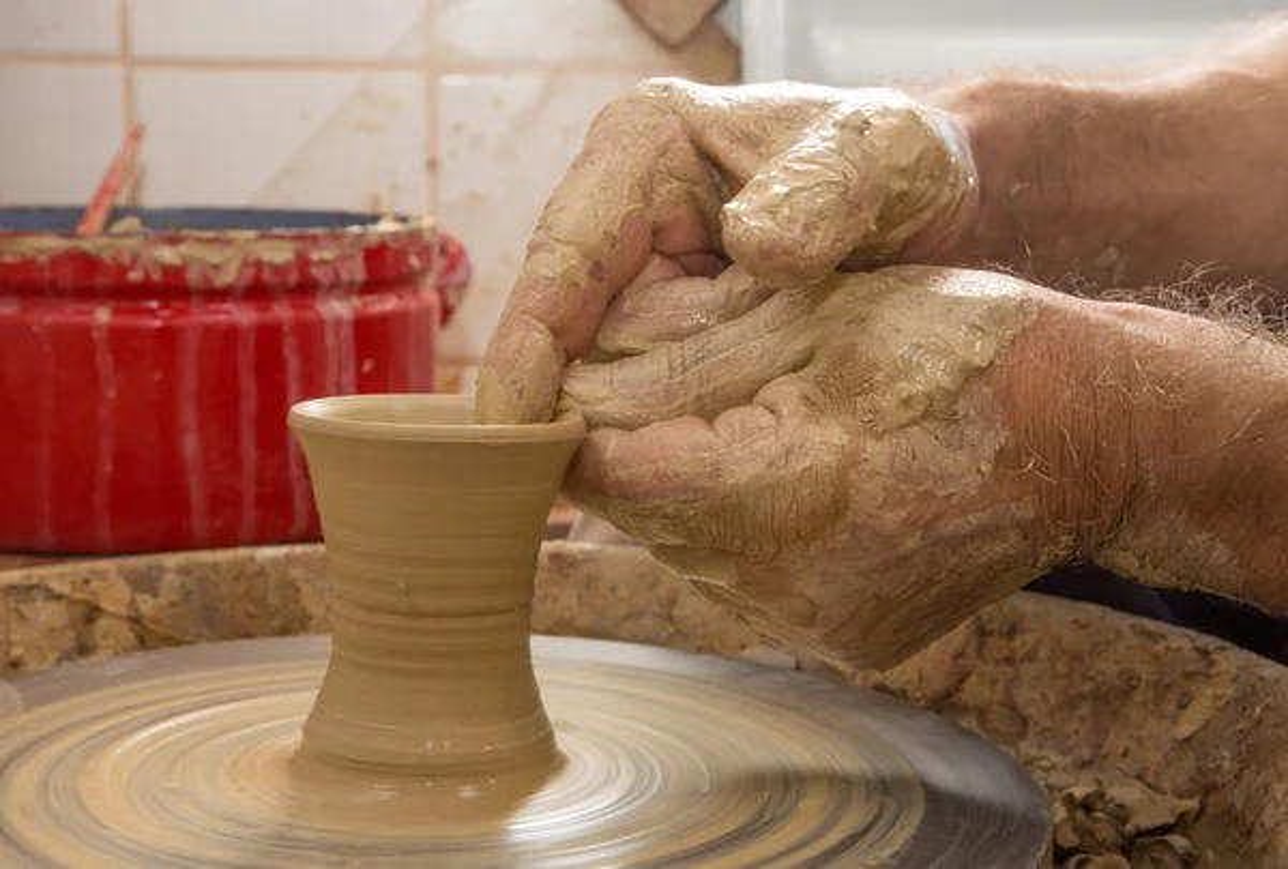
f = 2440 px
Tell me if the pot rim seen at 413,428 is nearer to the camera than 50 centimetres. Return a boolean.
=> False
